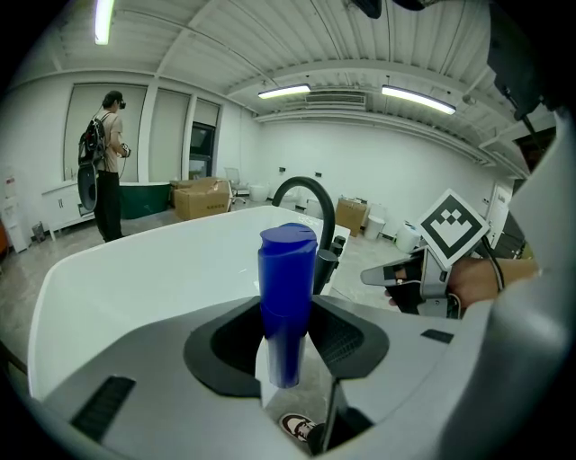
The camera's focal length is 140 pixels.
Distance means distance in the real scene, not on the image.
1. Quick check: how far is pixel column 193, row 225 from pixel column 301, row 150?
approx. 363.7 centimetres
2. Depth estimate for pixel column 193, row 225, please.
approx. 63.6 centimetres
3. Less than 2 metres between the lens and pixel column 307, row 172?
no
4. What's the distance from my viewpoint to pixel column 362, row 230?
approx. 297.1 centimetres
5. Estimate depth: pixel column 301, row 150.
approx. 337.1 centimetres
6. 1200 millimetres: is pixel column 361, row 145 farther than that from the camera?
yes
